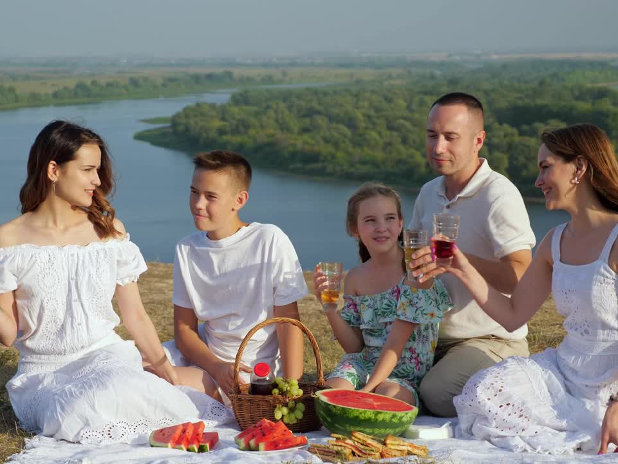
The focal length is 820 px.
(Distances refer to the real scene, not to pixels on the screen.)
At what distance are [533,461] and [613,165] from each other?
1.47 meters

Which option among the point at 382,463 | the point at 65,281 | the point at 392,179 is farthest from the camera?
the point at 392,179

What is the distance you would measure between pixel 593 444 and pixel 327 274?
5.04 ft

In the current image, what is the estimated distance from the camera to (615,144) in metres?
70.3

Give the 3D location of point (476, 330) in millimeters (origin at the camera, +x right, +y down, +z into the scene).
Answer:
(1009, 597, 4997)

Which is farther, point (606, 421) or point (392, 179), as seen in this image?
point (392, 179)

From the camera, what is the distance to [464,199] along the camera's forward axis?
506 cm

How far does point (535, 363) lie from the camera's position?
13.9ft

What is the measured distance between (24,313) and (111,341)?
50 centimetres

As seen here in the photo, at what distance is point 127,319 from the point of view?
4.76 m

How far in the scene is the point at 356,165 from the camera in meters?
76.1

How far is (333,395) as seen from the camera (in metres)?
4.34

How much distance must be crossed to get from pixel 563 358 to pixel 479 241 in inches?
40.7

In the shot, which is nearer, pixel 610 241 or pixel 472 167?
pixel 610 241

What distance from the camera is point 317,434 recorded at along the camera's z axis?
4412 mm

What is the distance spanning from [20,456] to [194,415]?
3.24ft

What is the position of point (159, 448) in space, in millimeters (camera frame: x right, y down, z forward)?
(-739, 1070, 4068)

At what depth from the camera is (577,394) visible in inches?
162

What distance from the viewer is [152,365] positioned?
4827 millimetres

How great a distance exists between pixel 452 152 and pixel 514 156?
205 feet

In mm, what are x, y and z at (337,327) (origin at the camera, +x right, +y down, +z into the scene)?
(163, 554, 4813)

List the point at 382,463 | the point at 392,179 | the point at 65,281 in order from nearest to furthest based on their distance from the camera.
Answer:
the point at 382,463 → the point at 65,281 → the point at 392,179

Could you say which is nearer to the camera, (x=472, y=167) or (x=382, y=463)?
(x=382, y=463)
